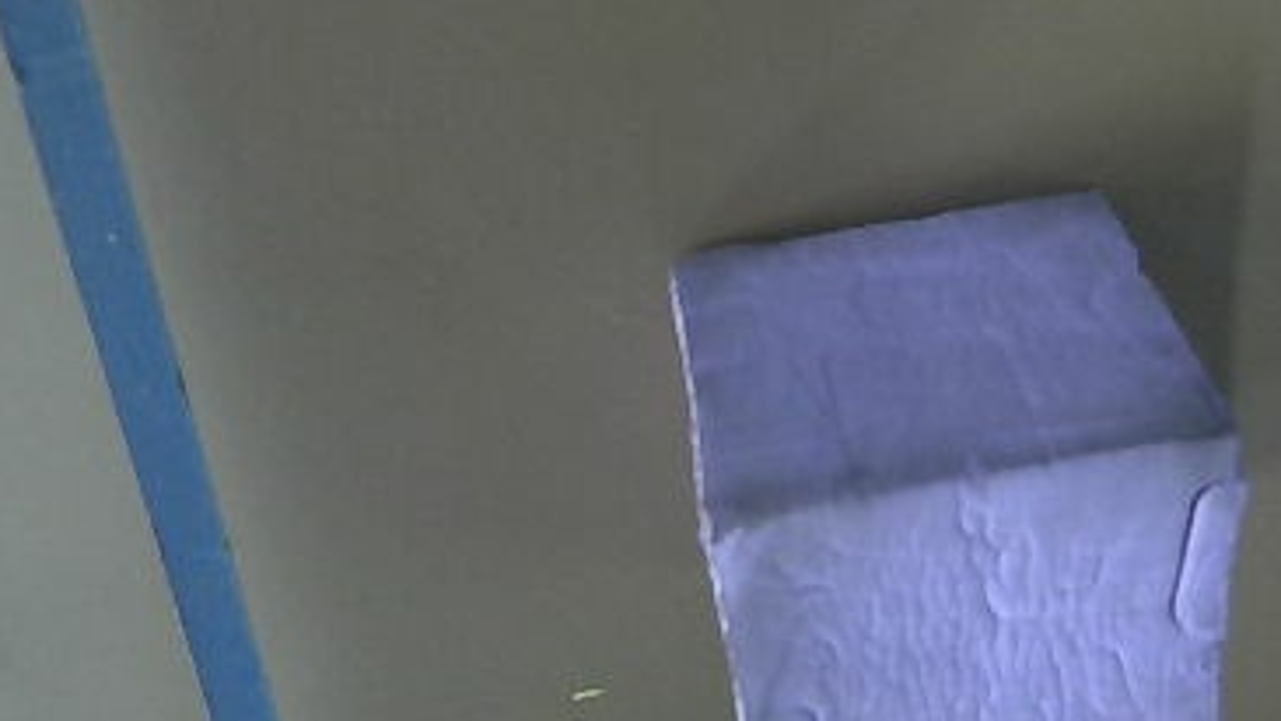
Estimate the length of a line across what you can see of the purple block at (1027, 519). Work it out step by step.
Real span ~ 5.9 cm
Edge pixels: (708, 568), (1245, 487)
Span in the image = sqrt((1245 - 708)**2 + (568 - 487)**2) = 543 px
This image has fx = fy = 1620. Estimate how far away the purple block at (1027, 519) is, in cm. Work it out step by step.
Depth = focal length * real span / span in the image = 1620 * 5.9 / 543 = 17.6 cm
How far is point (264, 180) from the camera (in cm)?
21.1
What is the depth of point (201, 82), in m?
0.203
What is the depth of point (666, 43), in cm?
20.8
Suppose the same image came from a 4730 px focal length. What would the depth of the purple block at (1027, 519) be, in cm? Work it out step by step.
Depth = focal length * real span / span in the image = 4730 * 5.9 / 543 = 51.4 cm
